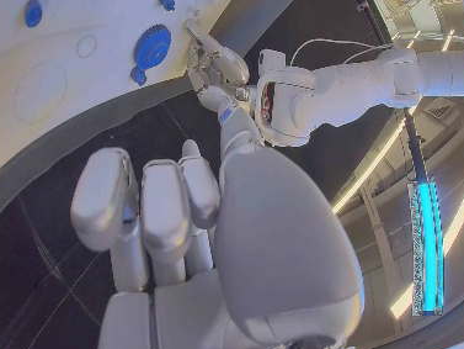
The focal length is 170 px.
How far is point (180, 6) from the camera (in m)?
0.188
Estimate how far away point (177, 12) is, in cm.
19.5
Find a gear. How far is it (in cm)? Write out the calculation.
Pixel: (153, 45)
Endpoints: (141, 69), (163, 26)
Size in the image = sqrt((163 - 141)^2 + (69 - 26)^2) = 48 px
Physical size: about 5.8 cm
Depth = focal length * physical size / size in the image = 170 * 5.8 / 48 = 20.5 cm
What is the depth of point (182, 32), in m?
0.245
